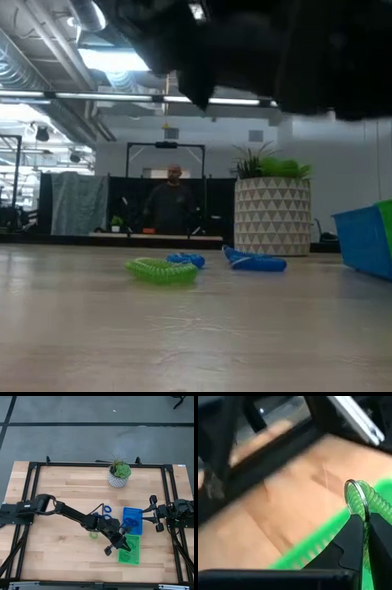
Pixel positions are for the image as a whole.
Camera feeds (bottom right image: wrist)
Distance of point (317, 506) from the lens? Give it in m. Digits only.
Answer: 0.286
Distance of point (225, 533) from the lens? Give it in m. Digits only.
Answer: 0.325
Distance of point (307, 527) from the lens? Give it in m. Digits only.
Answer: 0.267
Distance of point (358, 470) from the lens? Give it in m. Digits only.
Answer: 0.300
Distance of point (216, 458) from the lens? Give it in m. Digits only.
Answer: 0.331
